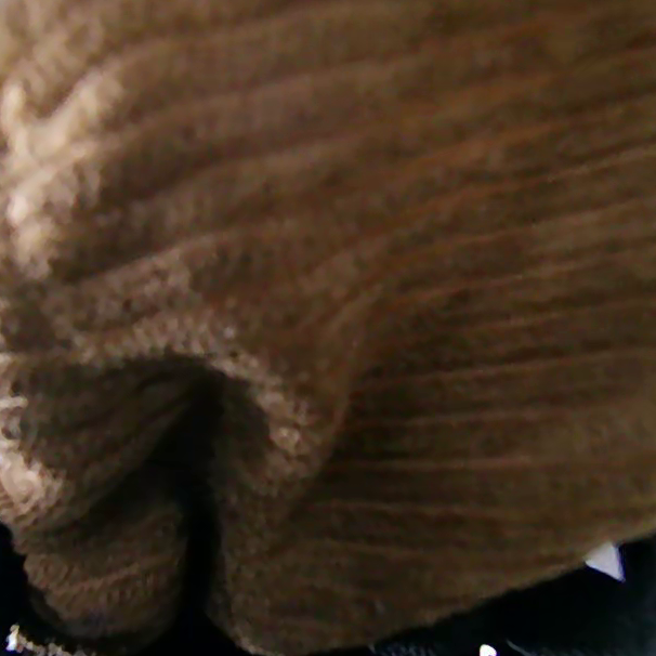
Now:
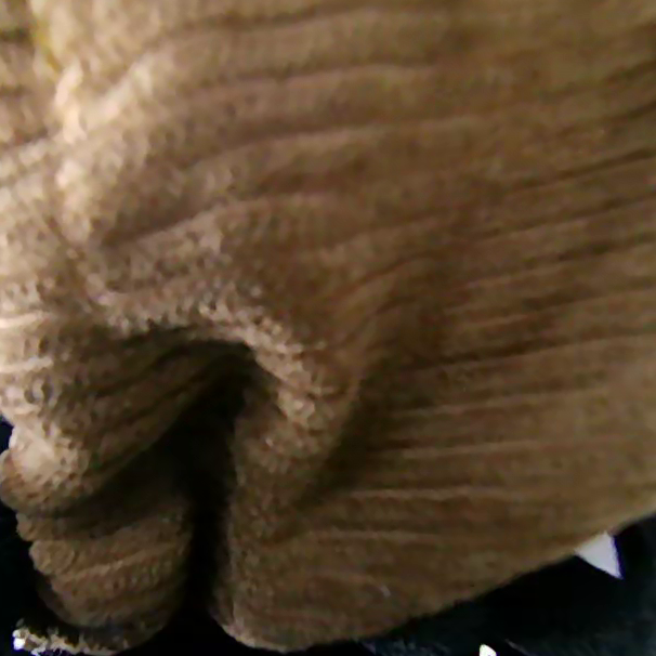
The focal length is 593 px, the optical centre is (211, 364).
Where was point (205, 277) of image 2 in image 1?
moved
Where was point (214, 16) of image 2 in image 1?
moved
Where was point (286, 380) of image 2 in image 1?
moved
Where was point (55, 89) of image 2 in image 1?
moved
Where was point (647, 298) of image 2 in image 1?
moved
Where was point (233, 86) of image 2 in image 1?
moved
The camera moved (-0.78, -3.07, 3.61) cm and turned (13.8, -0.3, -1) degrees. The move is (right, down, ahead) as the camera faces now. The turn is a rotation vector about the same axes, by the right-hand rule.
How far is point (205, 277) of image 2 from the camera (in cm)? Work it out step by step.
Match in image 1: it moved, so can't triangulate
Estimated depth ~ 5.0 cm
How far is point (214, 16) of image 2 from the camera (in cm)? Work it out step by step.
Match in image 1: it moved, so can't triangulate
Estimated depth ~ 4.5 cm
